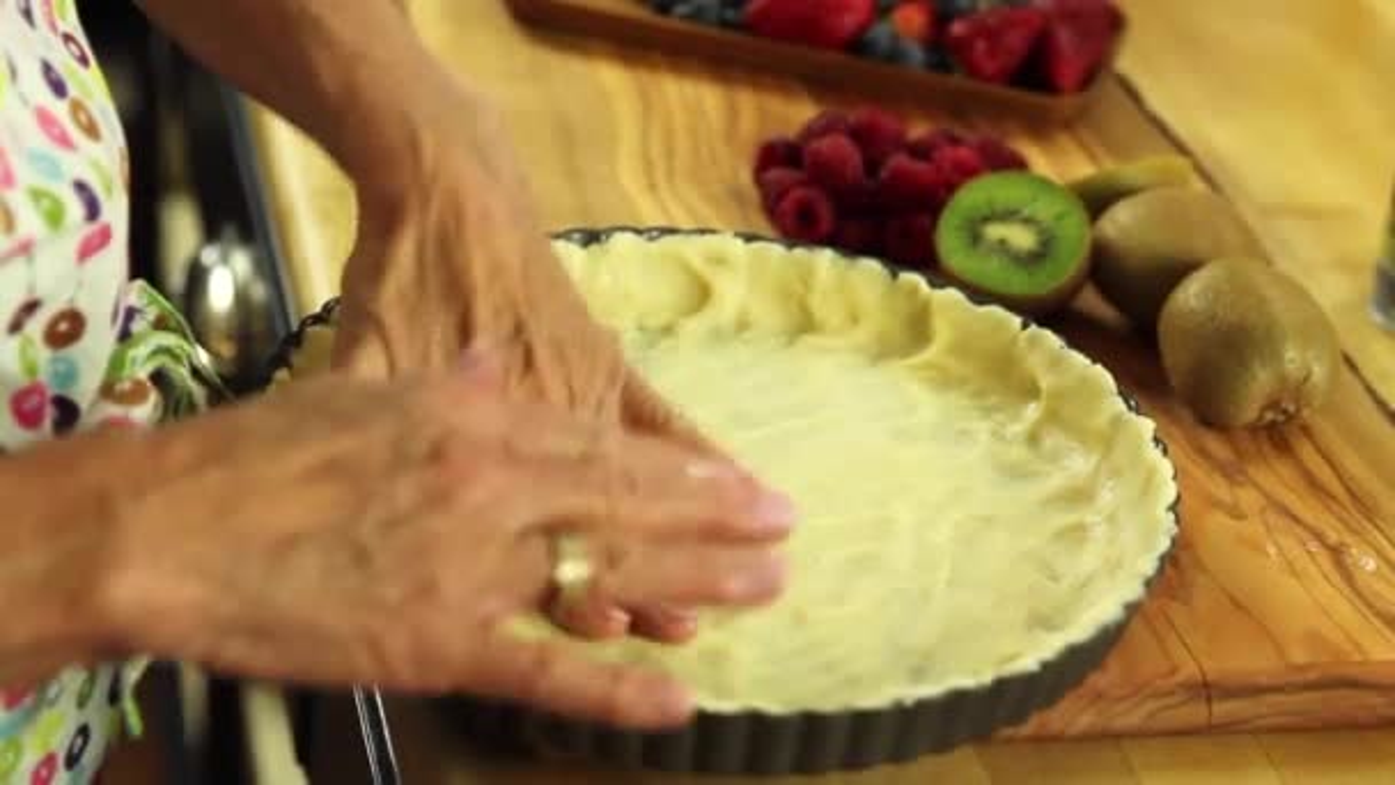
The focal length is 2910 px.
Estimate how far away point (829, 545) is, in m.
0.775
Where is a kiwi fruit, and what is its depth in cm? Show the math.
Position in the image: (1247, 345)
Opposite edges: (1164, 304), (1329, 389)
Apparent size = sqrt((1329 - 1164)**2 + (389 - 304)**2) = 186 px
Physical size ~ 5.7 cm
Depth = focal length * physical size / apparent size = 2910 * 5.7 / 186 = 89.2 cm
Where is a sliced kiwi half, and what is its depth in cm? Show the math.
Position in the image: (1015, 242)
Opposite edges: (941, 214), (1088, 267)
Apparent size = sqrt((1088 - 941)**2 + (267 - 214)**2) = 156 px
Physical size ~ 5.1 cm
Depth = focal length * physical size / apparent size = 2910 * 5.1 / 156 = 95.1 cm
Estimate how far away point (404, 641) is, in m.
0.617
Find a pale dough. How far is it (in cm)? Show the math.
Position in the image: (886, 469)
Opposite edges: (560, 244), (1111, 620)
Apparent size = sqrt((1111 - 560)**2 + (620 - 244)**2) = 667 px
Physical size ~ 18.7 cm
Depth = focal length * physical size / apparent size = 2910 * 18.7 / 667 = 81.6 cm
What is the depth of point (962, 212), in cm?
96.4
